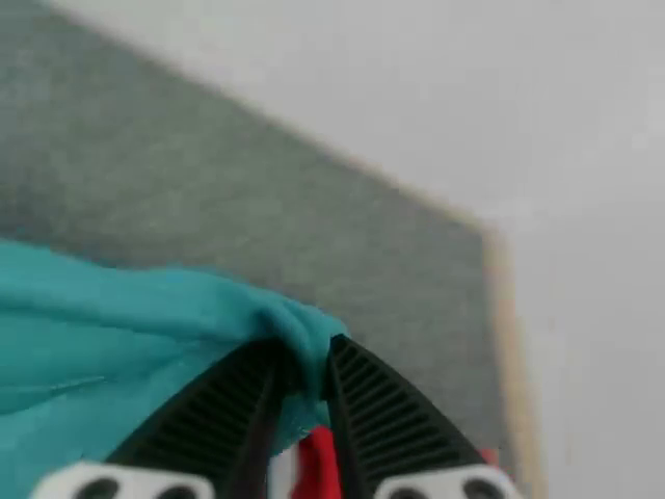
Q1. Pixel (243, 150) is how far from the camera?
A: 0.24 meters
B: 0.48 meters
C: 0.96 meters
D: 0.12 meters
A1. B

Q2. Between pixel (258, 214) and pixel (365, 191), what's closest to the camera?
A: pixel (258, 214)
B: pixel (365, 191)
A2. A

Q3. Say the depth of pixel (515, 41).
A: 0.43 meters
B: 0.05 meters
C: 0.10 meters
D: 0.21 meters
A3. A

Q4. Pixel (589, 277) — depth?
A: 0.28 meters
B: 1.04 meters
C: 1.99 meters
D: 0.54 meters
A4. D

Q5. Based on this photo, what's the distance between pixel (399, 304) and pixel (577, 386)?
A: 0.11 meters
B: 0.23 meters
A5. B

